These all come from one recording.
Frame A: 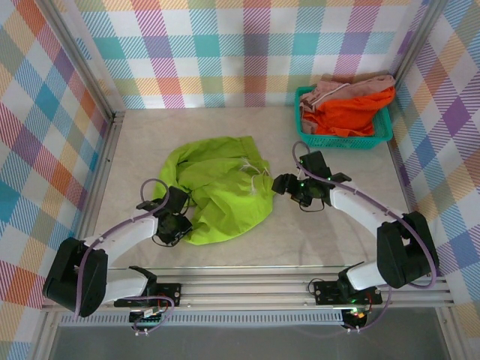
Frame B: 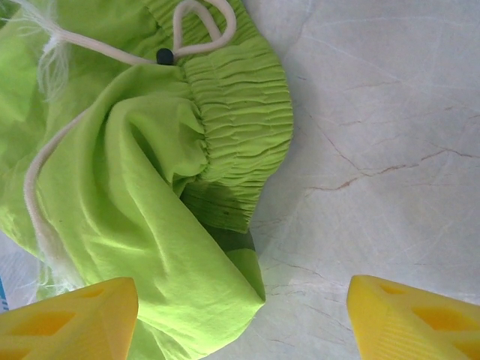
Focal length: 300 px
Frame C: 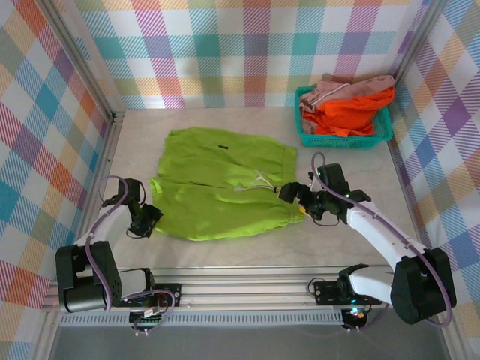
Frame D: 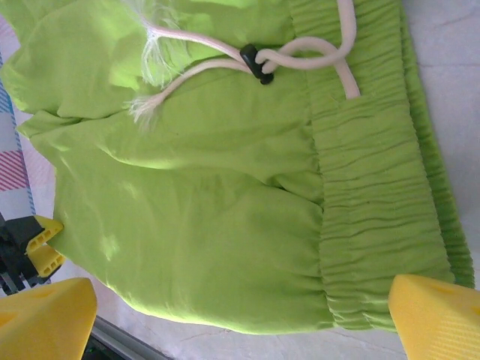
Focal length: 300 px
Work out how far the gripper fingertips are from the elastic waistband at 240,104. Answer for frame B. ~8.2 centimetres
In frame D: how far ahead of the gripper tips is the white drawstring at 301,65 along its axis ~8.8 centimetres
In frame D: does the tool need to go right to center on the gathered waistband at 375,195 yep
